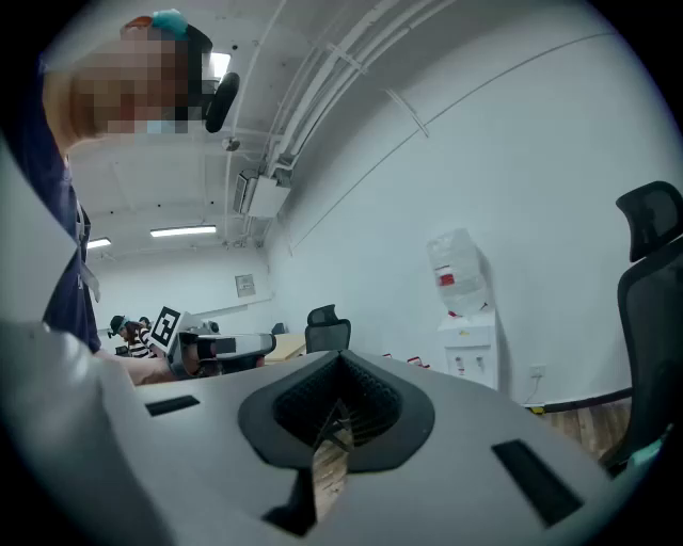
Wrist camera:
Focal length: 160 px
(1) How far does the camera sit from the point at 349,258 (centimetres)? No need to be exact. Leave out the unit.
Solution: 157
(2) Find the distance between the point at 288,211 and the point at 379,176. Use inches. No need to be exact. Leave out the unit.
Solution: 70
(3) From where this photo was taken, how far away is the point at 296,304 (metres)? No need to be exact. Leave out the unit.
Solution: 2.78
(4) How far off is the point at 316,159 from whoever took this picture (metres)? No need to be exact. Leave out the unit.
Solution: 1.73
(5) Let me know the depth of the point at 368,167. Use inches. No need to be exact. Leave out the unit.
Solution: 48
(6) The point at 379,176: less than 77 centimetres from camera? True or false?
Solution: false
